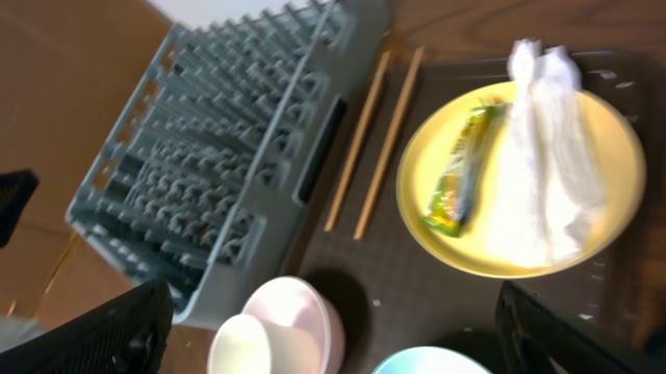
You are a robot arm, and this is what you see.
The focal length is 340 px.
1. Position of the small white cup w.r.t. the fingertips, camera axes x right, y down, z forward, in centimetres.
[-6.1, 10.3, 19.1]
